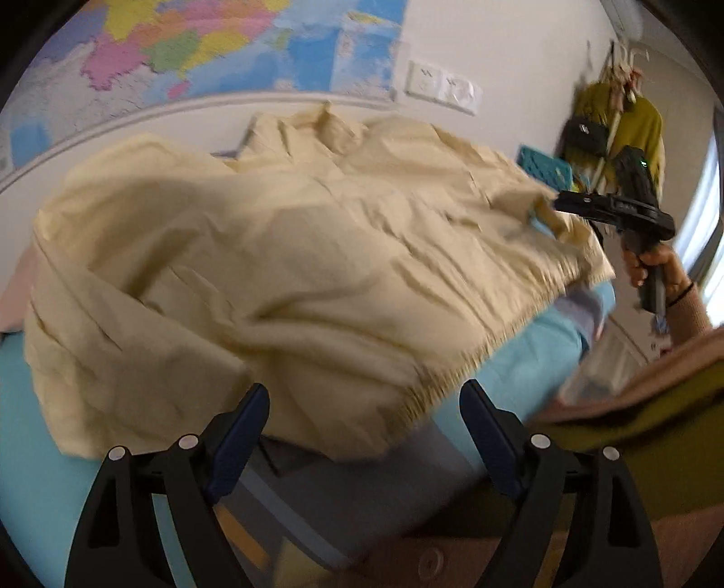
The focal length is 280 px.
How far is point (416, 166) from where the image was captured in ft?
1.331

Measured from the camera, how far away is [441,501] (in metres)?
0.148

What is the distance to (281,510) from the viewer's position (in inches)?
5.24

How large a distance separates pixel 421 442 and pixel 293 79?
54.8cm

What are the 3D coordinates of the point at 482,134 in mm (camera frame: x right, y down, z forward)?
(327, -481, 607)

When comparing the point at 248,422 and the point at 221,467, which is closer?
the point at 221,467

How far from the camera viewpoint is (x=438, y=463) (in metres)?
0.169

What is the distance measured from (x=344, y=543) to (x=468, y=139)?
2.686ft

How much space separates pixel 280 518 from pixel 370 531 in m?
0.056

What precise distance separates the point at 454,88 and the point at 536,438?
0.709 m

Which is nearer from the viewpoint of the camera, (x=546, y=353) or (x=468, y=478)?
(x=468, y=478)

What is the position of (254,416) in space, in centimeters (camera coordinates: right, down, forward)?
(-3.9, 3.9, 8.9)

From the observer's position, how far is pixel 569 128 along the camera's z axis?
2.316ft

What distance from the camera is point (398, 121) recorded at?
1.408 ft

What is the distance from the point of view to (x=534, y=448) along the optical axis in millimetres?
61

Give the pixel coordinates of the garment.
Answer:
[271, 272]

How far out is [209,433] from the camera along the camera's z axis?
71mm

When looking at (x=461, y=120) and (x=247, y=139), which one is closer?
(x=247, y=139)
